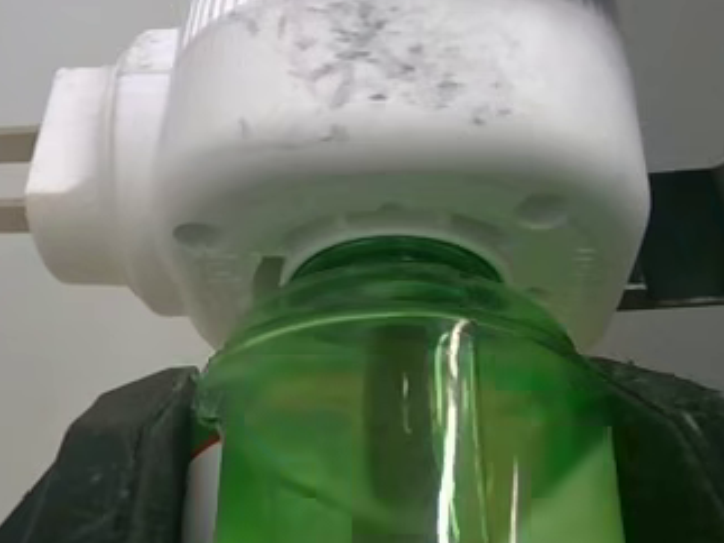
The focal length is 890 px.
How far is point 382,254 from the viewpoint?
84 mm

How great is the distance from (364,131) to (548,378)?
1.05 inches

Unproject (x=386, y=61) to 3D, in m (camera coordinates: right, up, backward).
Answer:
(0.002, 0.019, -0.080)

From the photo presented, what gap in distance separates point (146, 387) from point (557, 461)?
3.8 cm

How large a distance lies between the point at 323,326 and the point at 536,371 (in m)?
0.019

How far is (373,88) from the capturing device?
0.258ft

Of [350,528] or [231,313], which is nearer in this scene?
[350,528]

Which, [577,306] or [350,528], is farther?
[577,306]

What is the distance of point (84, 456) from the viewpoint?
7.1 centimetres

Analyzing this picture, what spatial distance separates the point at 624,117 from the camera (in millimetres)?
85

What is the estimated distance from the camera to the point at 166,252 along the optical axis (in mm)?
90

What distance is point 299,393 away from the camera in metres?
0.074

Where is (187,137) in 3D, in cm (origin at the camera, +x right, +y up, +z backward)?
(-1.6, 1.2, -8.1)

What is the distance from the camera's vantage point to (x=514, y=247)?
88 millimetres

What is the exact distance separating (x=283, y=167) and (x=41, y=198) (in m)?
0.033

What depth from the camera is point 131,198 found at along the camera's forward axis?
9.2 cm

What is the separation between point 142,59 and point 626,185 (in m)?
0.052

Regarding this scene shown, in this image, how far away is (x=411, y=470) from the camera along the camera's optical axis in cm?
6.9

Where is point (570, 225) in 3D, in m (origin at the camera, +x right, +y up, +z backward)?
(0.020, 0.004, -0.086)
